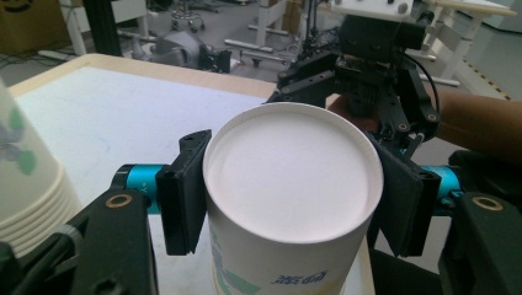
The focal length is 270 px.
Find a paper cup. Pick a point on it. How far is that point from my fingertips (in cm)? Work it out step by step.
Where the fingertips would meet: at (283, 164), depth ≈ 11.4 cm
Paper cup: at (292, 169), depth ≈ 9.0 cm
Forward = object depth - fingertip depth = 9.0 - 11.4 = -2.4 cm
Right of the fingertips ≈ 0.1 cm
Down from the fingertips ≈ 0.0 cm
Total distance = sqrt(forward^2 + right^2 + down^2) = sqrt((-2.4)^2 + 0.1^2 + 0.0^2) = 2.4 cm
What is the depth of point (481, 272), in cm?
5.4
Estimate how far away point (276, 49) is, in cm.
270.5
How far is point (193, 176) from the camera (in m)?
0.084
